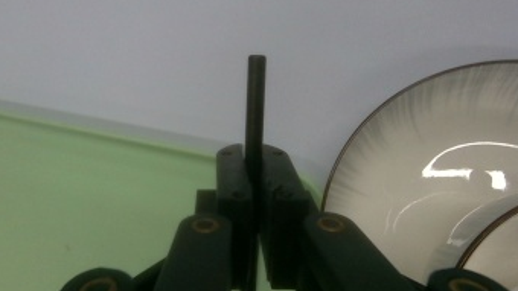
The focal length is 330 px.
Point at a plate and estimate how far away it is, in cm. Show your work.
Pixel: (441, 156)
Endpoints: (398, 93), (487, 204)
Size in pixels = √((487 - 398)² + (204 - 93)²) = 142 px
Actual size ≈ 7.5 cm
Depth = focal length × actual size / size in pixels = 330 × 7.5 / 142 = 17.4 cm
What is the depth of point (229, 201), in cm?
7.6
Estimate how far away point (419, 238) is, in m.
0.18
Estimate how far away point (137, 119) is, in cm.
23.2
